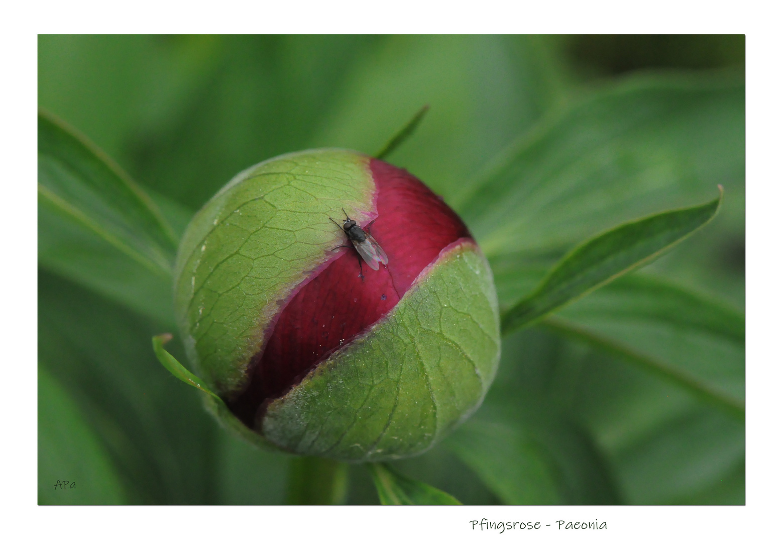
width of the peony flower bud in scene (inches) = 1.4
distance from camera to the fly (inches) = 4.0
